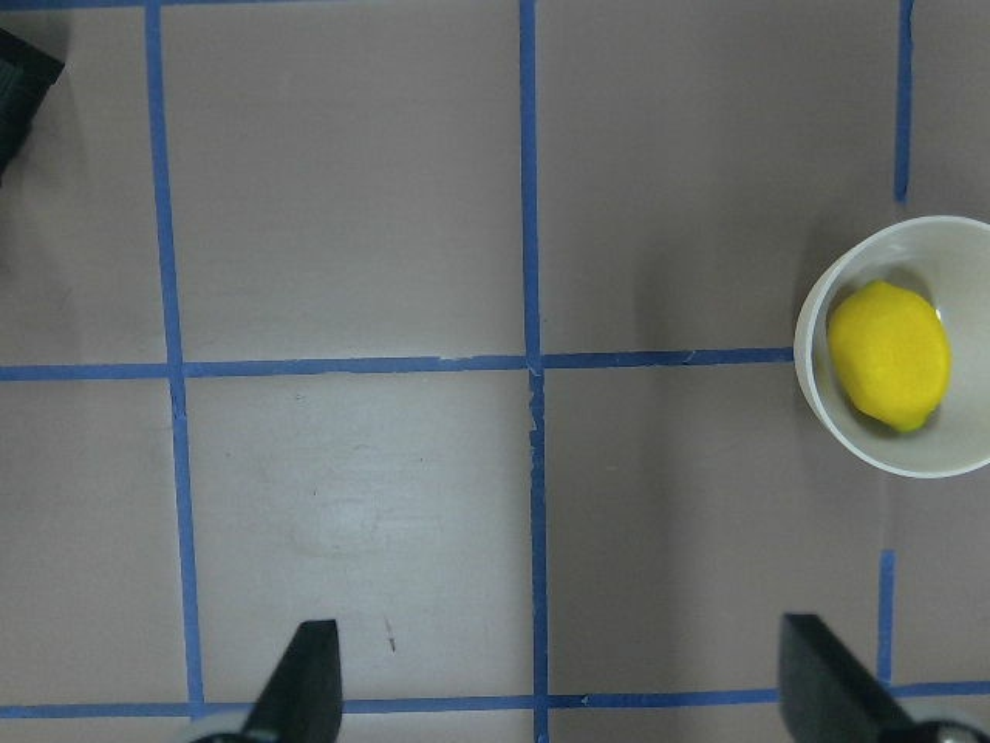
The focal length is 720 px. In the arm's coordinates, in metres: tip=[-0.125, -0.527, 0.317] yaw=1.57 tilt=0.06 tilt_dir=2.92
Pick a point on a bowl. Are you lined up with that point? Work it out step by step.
Bowl: at (936, 256)
Spot straight below the gripper: (515, 434)
Offset right in the image ≈ 0.261 m
Offset up in the image ≈ 0.110 m
Image right, in the arm's axes = (cos(yaw), sin(yaw)) = (cos(1.57), sin(1.57)) = (0.001, 1.000)
Image up, in the arm's axes = (-sin(yaw), cos(yaw)) = (-1.000, 0.001)
Move = offset right × image right + offset up × image up = 0.261 × (0.001, 1.000) + 0.110 × (-1.000, 0.001) = (-0.110, 0.261) m
Target = tip + move = (-0.125, -0.527) + (-0.110, 0.261) = (-0.235, -0.266) m
Length of the move = √((-0.110)² + 0.261²) = 0.283 m
Lined up (within 0.02 m)? 0.283 ≥ 0.02, so no
